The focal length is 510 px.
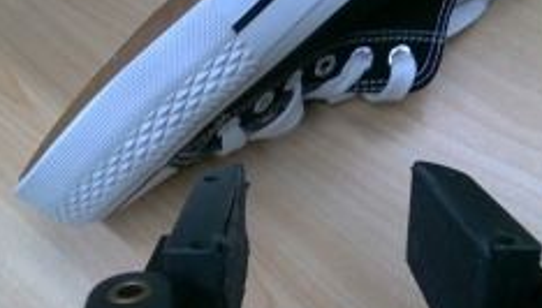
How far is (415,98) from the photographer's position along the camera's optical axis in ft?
0.71

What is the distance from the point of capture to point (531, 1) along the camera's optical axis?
228 mm

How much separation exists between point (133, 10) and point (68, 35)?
35mm

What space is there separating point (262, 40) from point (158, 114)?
3.8 cm

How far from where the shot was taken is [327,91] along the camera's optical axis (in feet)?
0.67

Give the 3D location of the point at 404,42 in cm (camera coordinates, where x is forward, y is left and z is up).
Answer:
(19.6, -5.2, 4.3)

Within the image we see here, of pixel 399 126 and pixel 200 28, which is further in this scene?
pixel 399 126

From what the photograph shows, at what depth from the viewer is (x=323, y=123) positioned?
21.9 cm

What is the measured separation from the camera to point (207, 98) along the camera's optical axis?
5.99 inches

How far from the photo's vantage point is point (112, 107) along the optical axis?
5.87 inches

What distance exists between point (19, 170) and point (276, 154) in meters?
0.12

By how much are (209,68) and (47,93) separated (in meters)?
0.13

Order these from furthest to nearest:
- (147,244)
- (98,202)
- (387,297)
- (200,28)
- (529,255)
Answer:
1. (147,244)
2. (387,297)
3. (98,202)
4. (200,28)
5. (529,255)

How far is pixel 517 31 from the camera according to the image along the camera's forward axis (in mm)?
224

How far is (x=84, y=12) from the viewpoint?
0.855 ft

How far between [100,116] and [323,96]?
0.09 meters

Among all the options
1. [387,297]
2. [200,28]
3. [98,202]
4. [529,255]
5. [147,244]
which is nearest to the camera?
[529,255]

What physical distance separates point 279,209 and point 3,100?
0.480ft

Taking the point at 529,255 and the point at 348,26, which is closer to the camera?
the point at 529,255

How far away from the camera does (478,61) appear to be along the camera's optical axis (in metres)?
0.22

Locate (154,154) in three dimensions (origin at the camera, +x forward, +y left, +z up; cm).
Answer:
(15.8, 3.6, 0.0)

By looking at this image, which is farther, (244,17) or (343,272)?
(343,272)

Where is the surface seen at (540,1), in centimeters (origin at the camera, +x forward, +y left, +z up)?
(22.8, -12.4, 7.0)
